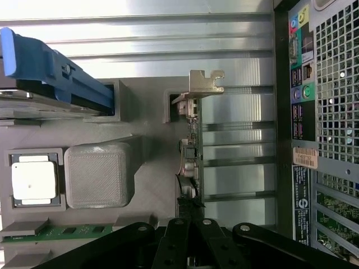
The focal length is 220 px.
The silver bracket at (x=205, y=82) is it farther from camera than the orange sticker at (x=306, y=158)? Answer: no
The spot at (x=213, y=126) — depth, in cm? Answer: 24.6
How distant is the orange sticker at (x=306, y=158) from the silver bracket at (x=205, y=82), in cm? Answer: 14.9
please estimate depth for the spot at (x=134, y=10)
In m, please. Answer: 0.237
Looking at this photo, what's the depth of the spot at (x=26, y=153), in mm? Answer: 220
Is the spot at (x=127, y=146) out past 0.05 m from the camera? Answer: yes
